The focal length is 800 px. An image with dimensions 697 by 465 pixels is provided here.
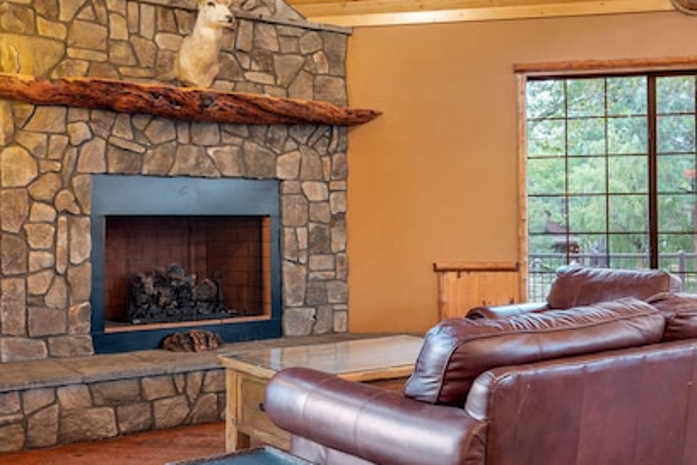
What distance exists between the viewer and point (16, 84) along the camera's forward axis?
13.9 feet

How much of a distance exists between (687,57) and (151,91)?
385cm

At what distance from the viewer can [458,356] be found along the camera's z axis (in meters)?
2.21

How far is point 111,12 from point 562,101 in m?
3.38

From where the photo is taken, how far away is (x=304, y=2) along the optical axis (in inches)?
235

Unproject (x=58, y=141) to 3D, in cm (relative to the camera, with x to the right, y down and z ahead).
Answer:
(-169, -53, 457)

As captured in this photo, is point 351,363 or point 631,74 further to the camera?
point 631,74

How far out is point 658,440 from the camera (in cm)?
260

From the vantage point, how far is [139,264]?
216 inches

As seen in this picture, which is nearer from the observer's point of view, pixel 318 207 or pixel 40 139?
pixel 40 139

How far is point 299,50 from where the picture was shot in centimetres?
575

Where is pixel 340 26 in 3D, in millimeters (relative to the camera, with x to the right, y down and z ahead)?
(-62, -1527, 5976)

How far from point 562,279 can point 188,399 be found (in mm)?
2301

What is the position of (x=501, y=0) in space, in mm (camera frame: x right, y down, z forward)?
(1112, -1696, 5995)

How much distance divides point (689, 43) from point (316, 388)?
4.69 metres

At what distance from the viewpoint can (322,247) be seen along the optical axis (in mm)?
5831

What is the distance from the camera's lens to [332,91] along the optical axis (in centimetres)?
593

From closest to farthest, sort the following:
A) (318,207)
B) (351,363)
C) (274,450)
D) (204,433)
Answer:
(274,450) → (351,363) → (204,433) → (318,207)

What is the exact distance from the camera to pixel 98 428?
426 centimetres

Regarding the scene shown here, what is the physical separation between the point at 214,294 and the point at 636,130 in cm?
336

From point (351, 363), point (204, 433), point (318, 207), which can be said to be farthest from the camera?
point (318, 207)

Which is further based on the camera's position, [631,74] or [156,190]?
[631,74]

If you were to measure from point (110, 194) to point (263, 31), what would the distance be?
1635 millimetres
